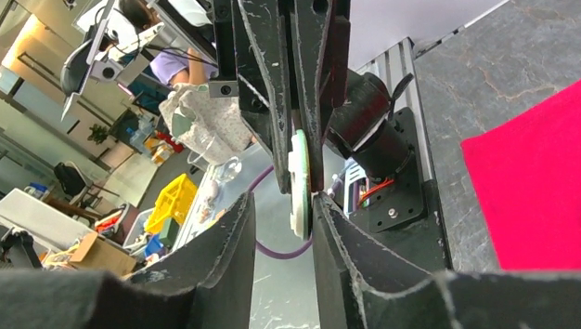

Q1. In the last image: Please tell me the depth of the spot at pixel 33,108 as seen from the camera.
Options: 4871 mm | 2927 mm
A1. 4871 mm

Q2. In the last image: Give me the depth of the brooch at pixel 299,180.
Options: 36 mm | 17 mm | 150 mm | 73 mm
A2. 150 mm

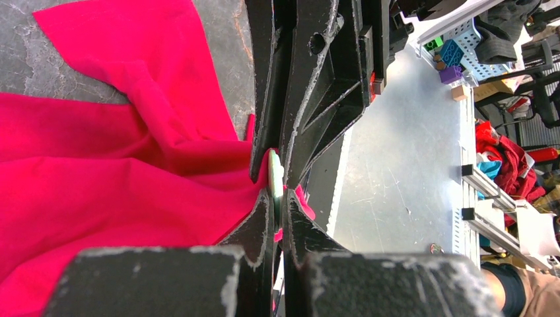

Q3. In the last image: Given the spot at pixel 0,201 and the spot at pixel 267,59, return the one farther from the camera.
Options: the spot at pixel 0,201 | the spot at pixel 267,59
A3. the spot at pixel 0,201

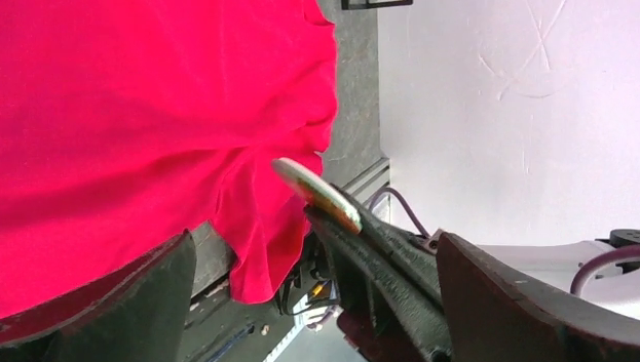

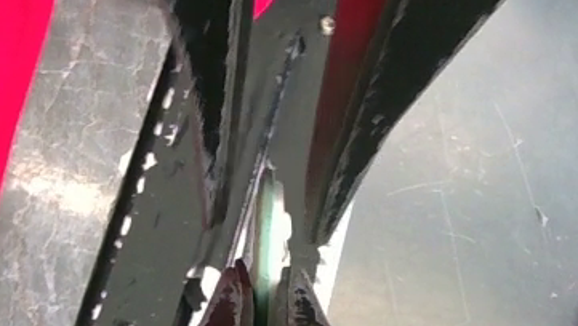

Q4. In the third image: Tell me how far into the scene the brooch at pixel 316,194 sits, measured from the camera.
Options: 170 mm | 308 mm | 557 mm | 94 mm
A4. 170 mm

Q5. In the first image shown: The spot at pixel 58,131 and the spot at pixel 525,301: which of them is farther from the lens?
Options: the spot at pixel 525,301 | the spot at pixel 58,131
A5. the spot at pixel 58,131

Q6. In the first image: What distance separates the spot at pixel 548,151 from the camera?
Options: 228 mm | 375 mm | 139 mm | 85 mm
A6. 375 mm

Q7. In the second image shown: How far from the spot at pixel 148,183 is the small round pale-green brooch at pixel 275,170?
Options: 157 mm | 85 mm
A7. 157 mm

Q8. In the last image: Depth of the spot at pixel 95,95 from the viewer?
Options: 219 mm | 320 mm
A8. 320 mm

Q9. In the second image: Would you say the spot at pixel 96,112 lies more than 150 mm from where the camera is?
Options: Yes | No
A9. Yes

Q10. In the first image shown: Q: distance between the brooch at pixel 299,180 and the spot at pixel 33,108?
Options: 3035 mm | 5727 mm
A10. 5727 mm

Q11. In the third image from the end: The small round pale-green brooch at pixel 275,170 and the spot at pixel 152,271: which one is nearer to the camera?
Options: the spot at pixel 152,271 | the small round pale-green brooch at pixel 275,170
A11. the spot at pixel 152,271

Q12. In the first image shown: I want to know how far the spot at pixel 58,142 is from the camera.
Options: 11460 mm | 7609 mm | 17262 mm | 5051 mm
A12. 5051 mm

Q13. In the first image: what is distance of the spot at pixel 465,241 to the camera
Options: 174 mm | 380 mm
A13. 380 mm

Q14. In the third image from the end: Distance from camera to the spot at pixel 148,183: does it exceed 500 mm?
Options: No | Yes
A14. No

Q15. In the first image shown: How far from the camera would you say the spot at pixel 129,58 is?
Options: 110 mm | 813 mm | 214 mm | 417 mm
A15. 813 mm

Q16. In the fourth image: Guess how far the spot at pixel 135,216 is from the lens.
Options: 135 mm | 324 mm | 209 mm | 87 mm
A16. 324 mm

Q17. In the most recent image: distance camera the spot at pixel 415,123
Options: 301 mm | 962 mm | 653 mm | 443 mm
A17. 443 mm

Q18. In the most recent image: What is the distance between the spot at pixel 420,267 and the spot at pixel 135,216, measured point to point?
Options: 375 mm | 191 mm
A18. 191 mm

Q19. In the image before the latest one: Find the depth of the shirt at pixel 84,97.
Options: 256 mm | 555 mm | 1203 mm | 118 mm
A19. 256 mm

